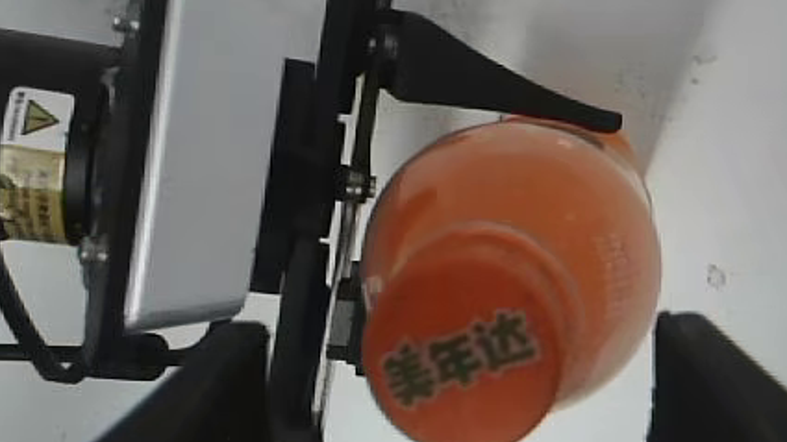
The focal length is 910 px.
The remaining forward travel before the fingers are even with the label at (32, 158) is 4.5 inches.
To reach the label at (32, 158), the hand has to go left.
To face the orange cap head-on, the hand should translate 0.0 inches to the right and 0.2 inches up.
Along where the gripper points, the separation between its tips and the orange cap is 0.2 inches.
